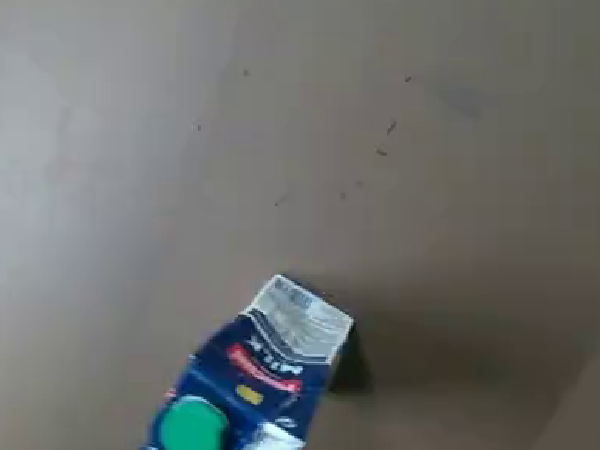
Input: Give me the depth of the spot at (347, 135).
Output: Its depth is about 45.5 cm.
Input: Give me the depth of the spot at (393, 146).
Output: Its depth is about 45.0 cm.
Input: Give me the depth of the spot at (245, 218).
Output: Its depth is about 47.5 cm.
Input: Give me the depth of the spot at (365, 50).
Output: Its depth is about 44.7 cm.
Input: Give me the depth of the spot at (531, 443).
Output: Its depth is about 45.1 cm.
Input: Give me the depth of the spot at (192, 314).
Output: Its depth is about 49.0 cm.
